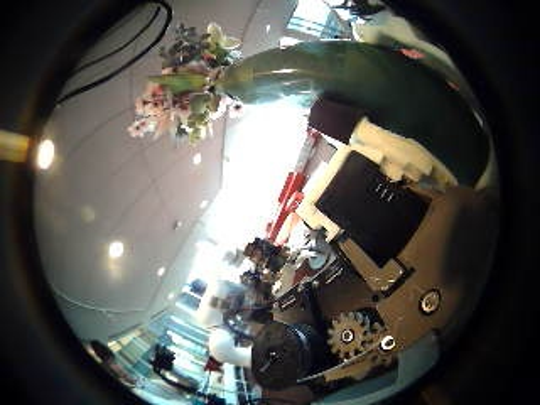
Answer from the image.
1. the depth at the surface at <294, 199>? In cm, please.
269.5
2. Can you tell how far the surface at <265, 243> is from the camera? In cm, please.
38.3
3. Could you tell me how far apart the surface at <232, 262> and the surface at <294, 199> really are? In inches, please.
93.5
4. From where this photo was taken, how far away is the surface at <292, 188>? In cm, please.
476.9
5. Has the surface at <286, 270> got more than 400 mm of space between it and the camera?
No
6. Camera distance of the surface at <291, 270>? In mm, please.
341
